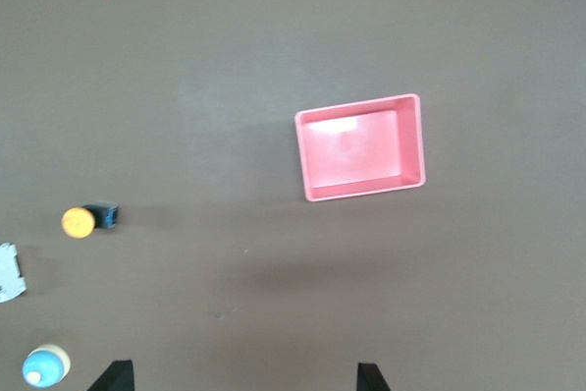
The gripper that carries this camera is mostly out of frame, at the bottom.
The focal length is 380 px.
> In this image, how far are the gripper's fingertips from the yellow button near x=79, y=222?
About 405 mm
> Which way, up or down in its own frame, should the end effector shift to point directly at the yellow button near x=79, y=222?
Up
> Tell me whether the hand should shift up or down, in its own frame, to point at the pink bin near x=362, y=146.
Up
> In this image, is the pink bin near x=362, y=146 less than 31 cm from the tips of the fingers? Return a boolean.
False
